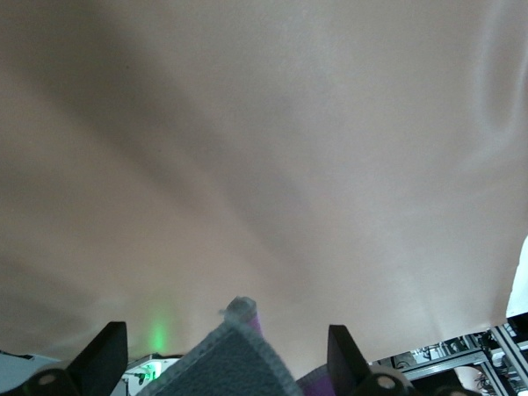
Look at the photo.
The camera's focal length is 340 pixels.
Query: Is the robot's tool lined up with the towel @ column 232, row 378, allowing 0.05 meters of error?
(A) No (B) Yes
Result: B
Query: How much more must the gripper move forward for its fingers to be level with the towel @ column 232, row 378, in m?
Result: 0.006 meters.
